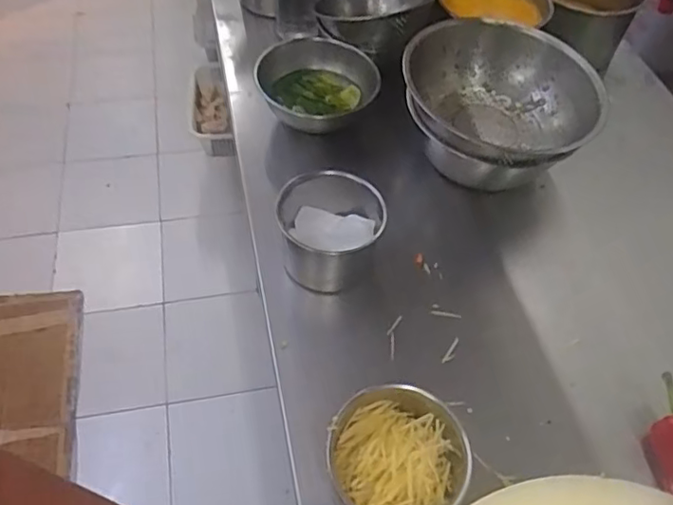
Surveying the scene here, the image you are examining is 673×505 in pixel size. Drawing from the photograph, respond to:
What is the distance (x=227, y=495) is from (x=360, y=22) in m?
1.049

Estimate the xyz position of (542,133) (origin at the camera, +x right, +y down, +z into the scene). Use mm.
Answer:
(268, -155, 771)

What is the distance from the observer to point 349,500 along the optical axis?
19.30 inches

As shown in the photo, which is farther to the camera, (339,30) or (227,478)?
(227,478)

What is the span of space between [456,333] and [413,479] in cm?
19.5

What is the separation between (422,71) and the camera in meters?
0.805

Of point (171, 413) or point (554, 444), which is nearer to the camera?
point (554, 444)

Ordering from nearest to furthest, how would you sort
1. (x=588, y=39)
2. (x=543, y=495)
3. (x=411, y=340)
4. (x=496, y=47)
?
1. (x=543, y=495)
2. (x=411, y=340)
3. (x=496, y=47)
4. (x=588, y=39)

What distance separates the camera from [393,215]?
0.874m

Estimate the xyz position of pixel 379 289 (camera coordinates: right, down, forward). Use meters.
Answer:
(0.049, 0.043, 0.678)

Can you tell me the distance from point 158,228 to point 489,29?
1.161 m

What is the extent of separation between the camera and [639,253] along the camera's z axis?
0.753 m

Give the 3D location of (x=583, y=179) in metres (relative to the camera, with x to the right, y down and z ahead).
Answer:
(0.342, -0.101, 0.821)

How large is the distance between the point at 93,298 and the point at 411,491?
129.3cm

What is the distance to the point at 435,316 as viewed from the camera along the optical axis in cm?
66.8

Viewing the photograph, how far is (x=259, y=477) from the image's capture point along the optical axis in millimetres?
1343

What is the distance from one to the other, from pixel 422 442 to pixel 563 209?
16.92 inches

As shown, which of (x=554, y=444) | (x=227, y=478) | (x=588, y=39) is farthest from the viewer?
(x=227, y=478)

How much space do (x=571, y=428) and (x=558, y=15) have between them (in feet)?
2.150

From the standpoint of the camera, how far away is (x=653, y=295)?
71.2 centimetres

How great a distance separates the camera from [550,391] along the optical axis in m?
0.626

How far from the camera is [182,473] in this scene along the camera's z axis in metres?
1.356
